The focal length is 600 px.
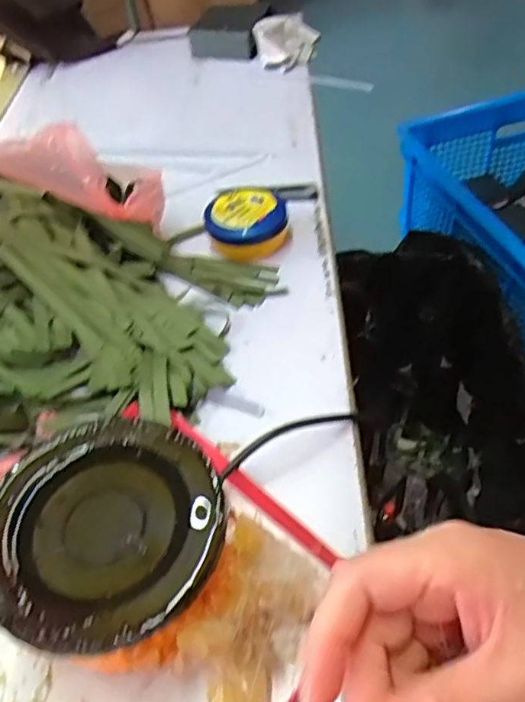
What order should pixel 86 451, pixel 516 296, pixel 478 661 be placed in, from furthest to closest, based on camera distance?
pixel 516 296, pixel 86 451, pixel 478 661

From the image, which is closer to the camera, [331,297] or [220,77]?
[331,297]

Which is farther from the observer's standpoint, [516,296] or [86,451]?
[516,296]

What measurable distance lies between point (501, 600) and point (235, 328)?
12.46 inches

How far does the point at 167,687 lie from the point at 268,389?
0.198 meters

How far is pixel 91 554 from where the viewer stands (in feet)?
0.918

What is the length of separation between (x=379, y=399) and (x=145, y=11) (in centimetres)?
216.8

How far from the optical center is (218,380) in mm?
439

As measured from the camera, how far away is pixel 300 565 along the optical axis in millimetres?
304

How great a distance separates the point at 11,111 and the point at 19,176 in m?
0.535

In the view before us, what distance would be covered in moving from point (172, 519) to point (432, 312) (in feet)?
2.585

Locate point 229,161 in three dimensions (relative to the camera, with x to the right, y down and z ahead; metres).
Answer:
(-0.035, -0.200, 0.643)

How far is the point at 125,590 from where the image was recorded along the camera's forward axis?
264 mm

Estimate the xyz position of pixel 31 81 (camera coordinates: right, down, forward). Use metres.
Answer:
(-0.327, -0.382, 0.870)

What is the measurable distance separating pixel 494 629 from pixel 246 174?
50.8 cm

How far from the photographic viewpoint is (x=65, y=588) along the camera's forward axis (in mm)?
268

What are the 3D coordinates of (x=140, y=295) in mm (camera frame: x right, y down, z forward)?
(-98, -44, 485)

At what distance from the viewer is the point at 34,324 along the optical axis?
477 mm

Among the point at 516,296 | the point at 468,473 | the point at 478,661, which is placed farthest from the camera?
the point at 468,473

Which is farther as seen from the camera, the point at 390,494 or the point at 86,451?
the point at 390,494

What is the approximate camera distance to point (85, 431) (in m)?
0.320

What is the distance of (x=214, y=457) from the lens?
377 mm

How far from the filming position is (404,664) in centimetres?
22.0
